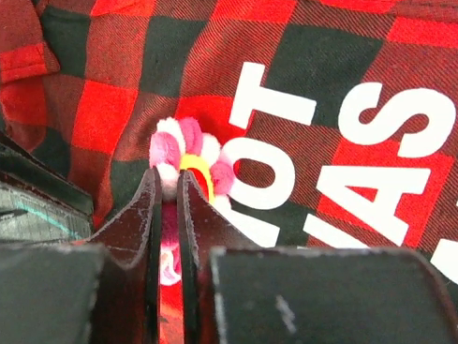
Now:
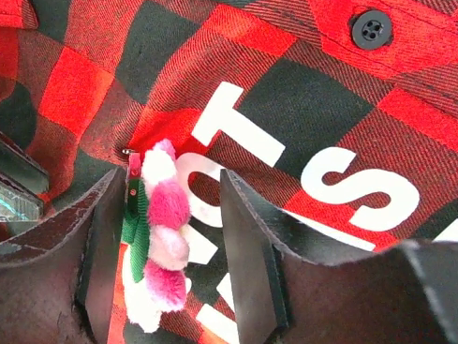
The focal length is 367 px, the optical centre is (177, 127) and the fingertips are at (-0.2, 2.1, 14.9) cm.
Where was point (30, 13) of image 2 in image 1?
[51, 58]
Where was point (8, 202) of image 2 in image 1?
[62, 222]
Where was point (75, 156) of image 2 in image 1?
[111, 172]
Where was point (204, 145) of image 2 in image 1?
[243, 128]
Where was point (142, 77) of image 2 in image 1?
[166, 80]
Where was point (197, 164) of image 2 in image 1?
[239, 149]
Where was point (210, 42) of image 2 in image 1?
[223, 28]
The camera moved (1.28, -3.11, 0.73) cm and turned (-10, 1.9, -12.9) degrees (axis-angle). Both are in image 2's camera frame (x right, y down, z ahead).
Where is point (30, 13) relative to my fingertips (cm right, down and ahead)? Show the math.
Same point in image 1: (51, 58)
Lens distortion: small
With the camera's turn undone = (51, 58) rotated by (10, -1.9, 12.9) degrees = (57, -42)
Parallax in y = -42 - 13 = -55 px
Pixels from centre = -42 - 127 = -169 px
Depth = (focal length * move down - pixels from centre * move ahead) / parallax = (367 * (-3.11) - (-169) * 0.73) / (-55) = (-1141.37 - (-123.37)) / (-55) = -1018 / (-55) = 18.5 cm
Right of the camera = (x - centre x) * depth / focal length = (30 - 177) * 18.5 / 367 = -7.4 cm
Down from the camera = (y - centre y) * depth / focal length = (13 - 127) * 18.5 / 367 = -5.7 cm
Offset = (right, down, depth) - fingertips = (-7.4, -5.7, 18.5) - (-0.2, 2.1, 14.9) = (-7.2, -7.8, 3.6) cm
Between the fingers? no
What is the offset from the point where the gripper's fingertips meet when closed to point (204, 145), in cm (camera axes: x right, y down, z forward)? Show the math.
Same point in image 1: (243, 128)
Lens distortion: small
With the camera's turn undone = (243, 128) rotated by (10, -1.9, 12.9) degrees = (237, 78)
Parallax in y = 78 - 145 = -67 px
Pixels from centre = 78 - 127 = -49 px
Depth = (focal length * move down - pixels from centre * move ahead) / parallax = (367 * (-3.11) - (-49) * 0.73) / (-67) = (-1141.37 - (-35.77)) / (-67) = -1105.6 / (-67) = 16.5 cm
Right of the camera = (x - centre x) * depth / focal length = (204 - 177) * 16.5 / 367 = 1.2 cm
Down from the camera = (y - centre y) * depth / focal length = (145 - 127) * 16.5 / 367 = 0.8 cm
Offset = (right, down, depth) - fingertips = (1.2, 0.8, 16.5) - (-0.2, 2.1, 14.9) = (1.4, -1.3, 1.6) cm
Between the fingers? no
